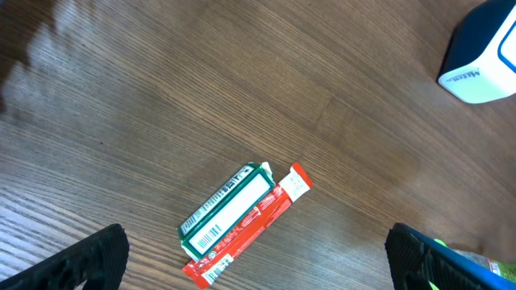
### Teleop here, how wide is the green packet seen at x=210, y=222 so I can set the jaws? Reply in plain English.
Probably around 3.4 cm.

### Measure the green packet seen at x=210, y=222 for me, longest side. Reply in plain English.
10.1 cm end to end.

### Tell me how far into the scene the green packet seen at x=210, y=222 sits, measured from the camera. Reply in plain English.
22.1 cm from the camera.

